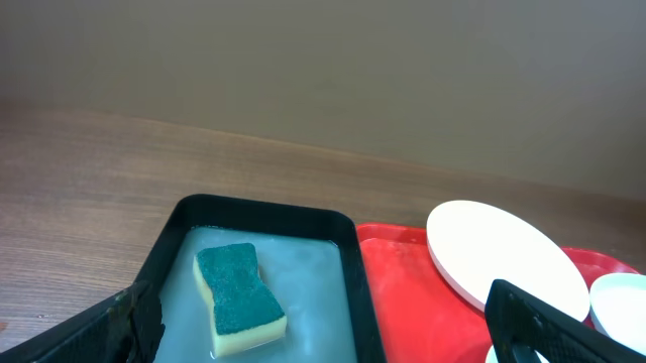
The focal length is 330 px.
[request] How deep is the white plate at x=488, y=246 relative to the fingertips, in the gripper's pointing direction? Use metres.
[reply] ~0.276 metres.
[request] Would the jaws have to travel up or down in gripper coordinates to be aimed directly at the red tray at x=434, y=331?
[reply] Down.
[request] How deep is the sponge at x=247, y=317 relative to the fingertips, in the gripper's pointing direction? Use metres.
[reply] ~0.105 metres.
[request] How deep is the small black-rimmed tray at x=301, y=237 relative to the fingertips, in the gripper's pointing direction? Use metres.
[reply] ~0.242 metres.
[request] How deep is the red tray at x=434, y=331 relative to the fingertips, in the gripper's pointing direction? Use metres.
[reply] ~0.142 metres.
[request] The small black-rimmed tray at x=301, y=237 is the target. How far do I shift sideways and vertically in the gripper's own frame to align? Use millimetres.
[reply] Left 25 millimetres, then down 152 millimetres.
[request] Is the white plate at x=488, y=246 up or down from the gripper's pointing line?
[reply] Down.
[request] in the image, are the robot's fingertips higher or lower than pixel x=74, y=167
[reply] Lower.
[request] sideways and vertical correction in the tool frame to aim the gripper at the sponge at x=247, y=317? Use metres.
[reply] Left 0.056 metres, then down 0.127 metres.
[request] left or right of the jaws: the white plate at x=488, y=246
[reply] Right.
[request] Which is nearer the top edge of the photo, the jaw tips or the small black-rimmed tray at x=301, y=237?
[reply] The small black-rimmed tray at x=301, y=237.
